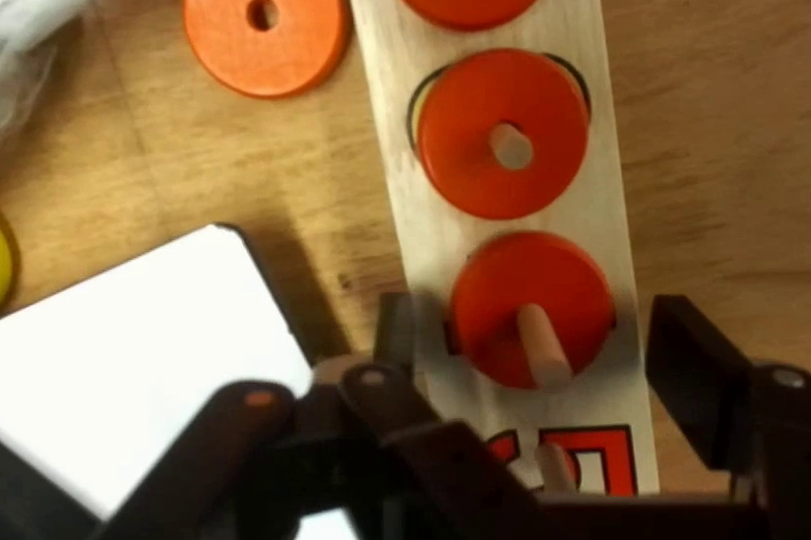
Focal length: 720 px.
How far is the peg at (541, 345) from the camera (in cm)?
14.4
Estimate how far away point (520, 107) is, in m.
0.141
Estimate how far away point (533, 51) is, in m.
0.144
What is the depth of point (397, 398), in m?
0.118
